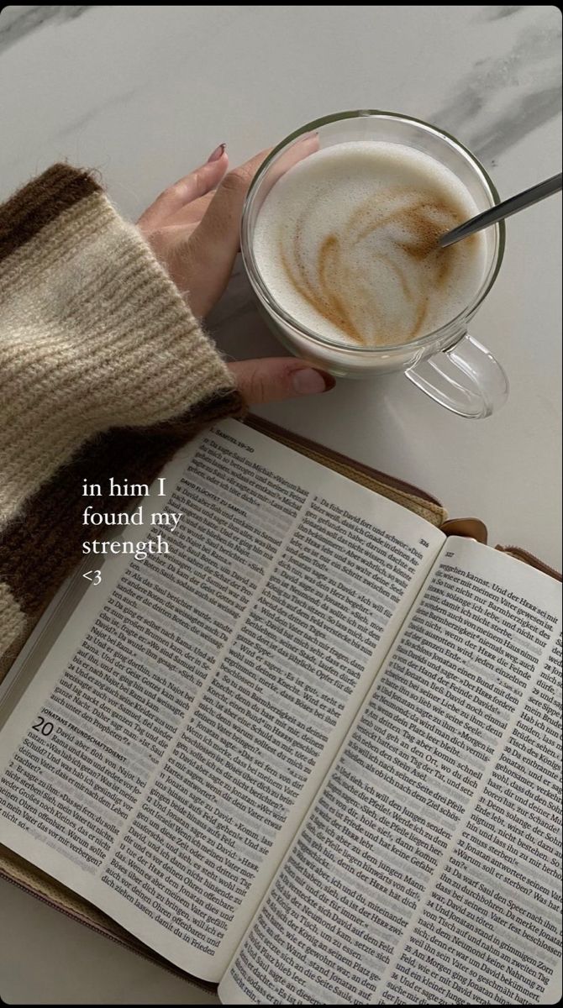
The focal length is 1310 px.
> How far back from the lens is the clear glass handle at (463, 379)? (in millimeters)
about 533 millimeters
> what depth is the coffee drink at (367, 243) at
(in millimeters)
about 484 millimeters
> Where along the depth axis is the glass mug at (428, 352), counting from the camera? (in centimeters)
about 50 centimeters
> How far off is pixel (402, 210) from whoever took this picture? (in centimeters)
about 49 centimeters
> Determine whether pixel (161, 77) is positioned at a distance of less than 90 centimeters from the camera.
yes
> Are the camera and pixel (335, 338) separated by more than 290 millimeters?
yes
